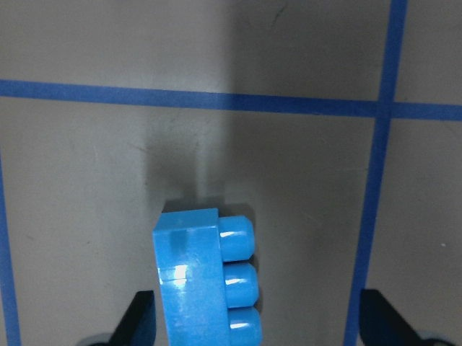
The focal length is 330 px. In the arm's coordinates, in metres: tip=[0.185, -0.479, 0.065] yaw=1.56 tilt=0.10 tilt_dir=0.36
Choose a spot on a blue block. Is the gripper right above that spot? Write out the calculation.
Blue block: at (209, 291)
Going straight down, the gripper lands at: (252, 260)
Error right in the picture ~ -0.025 m
Error up in the picture ~ -0.015 m
Picture right, in the arm's axes = (cos(yaw), sin(yaw)) = (cos(1.56), sin(1.56)) = (0.011, 1.000)
Picture up, in the arm's axes = (-sin(yaw), cos(yaw)) = (-1.000, 0.011)
Move = error right * picture right + error up * picture up = -0.025 * (0.011, 1.000) + (-0.015) * (-1.000, 0.011) = (0.015, -0.025) m
Goal = tip + move = (0.185, -0.479) + (0.015, -0.025) = (0.200, -0.504) m
Length of the move = sqrt(0.015**2 + (-0.025)**2) = 0.029 m
Lined up (within 0.02 m)? 0.029 >= 0.02, so no
